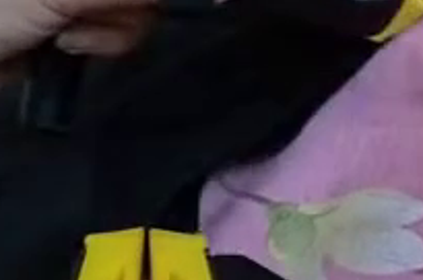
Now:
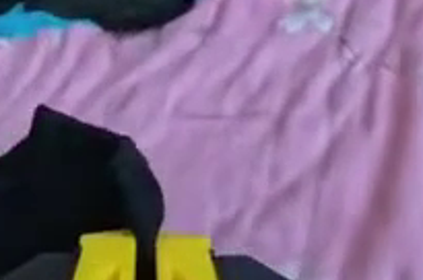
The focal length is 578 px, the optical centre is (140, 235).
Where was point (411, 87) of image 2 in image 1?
out of view
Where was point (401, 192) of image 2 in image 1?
out of view
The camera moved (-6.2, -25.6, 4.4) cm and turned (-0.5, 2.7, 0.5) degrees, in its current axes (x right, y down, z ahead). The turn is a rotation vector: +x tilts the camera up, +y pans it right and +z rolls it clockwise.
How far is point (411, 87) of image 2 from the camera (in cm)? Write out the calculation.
In image 1: out of view, so can't triangulate
Depth by eye ≈ 34.5 cm
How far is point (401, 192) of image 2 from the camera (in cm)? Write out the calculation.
In image 1: out of view, so can't triangulate
Depth by eye ≈ 31.6 cm
